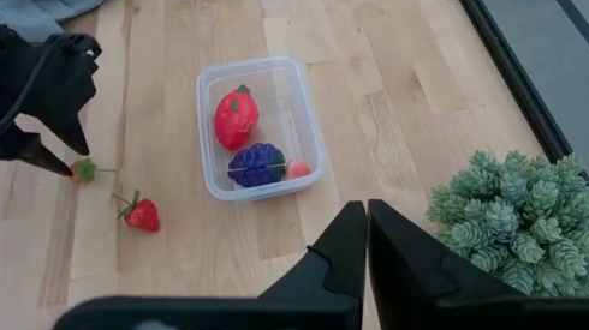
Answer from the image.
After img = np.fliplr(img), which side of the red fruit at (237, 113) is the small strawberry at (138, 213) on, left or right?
Right.
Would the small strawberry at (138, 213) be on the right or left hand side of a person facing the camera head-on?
Right.
